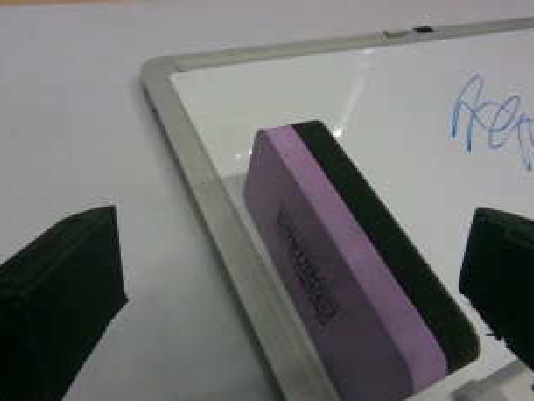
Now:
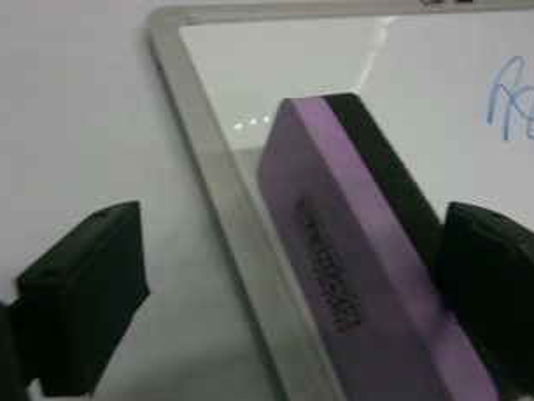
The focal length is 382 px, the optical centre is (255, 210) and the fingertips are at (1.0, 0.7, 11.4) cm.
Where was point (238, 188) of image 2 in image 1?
[229, 209]
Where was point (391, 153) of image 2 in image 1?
[351, 167]
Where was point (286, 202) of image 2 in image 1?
[268, 217]
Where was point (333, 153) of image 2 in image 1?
[301, 171]
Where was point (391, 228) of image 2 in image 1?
[352, 231]
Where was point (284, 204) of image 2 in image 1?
[267, 218]
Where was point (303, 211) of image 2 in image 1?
[283, 222]
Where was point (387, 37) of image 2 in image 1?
[358, 69]
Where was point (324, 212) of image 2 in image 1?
[298, 221]
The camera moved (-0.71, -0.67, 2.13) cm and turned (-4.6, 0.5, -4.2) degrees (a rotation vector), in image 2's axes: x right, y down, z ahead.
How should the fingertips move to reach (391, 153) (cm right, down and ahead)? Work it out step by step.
Same point in image 1: (351, 167)
Lens distortion: small
With the camera's turn undone = (351, 167) rotated by (4.6, -0.5, 4.2) degrees = (353, 143)
Disparity in x = 353 − 391 = -38 px
Pixels from centre = 353 − 255 = 98 px
Depth = (focal length × move right − pixels from centre × move ahead) / disparity = (382 × (-0.71) − 98 × 2.13) / (-38) = (-271.22 − 208.74) / (-38) = -479.96 / (-38) = 12.6 cm
Right of the camera = (x − centre x) × depth / focal length = (391 − 255) × 12.6 / 382 = 4.5 cm
Down from the camera = (y − centre y) × depth / focal length = (153 − 210) × 12.6 / 382 = -1.9 cm
Offset = (right, down, depth) − fingertips = (4.5, -1.9, 12.6) − (1.0, 0.7, 11.4) = (3.5, -2.6, 1.2) cm
Would closing now pinch that exact spot? no
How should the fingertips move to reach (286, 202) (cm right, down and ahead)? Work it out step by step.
Same point in image 1: (268, 217)
Lens distortion: small
With the camera's turn undone = (268, 217) rotated by (4.6, -0.5, 4.2) degrees = (265, 187)
Disparity in x = 265 − 286 = -21 px
Pixels from centre = 265 − 255 = 10 px
Depth = (focal length × move right − pixels from centre × move ahead) / disparity = (382 × (-0.71) − 10 × 2.13) / (-21) = (-271.22 − 21.3) / (-21) = -292.52 / (-21) = 13.9 cm
Right of the camera = (x − centre x) × depth / focal length = (286 − 255) × 13.9 / 382 = 1.1 cm
Down from the camera = (y − centre y) × depth / focal length = (202 − 210) × 13.9 / 382 = -0.3 cm
Offset = (right, down, depth) − fingertips = (1.1, -0.3, 13.9) − (1.0, 0.7, 11.4) = (0.1, -1.0, 2.5) cm
Would closing now pinch that exact spot? no
